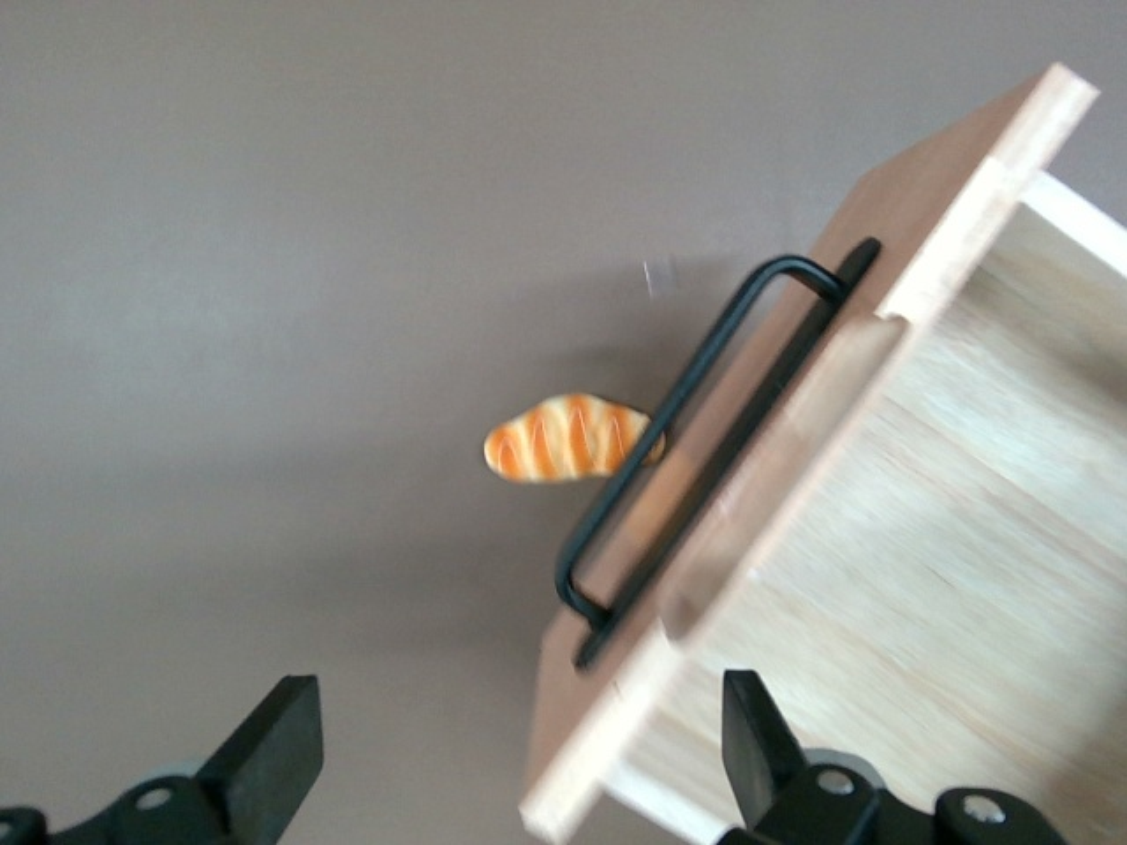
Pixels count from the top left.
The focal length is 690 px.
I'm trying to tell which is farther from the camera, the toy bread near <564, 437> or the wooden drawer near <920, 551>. the toy bread
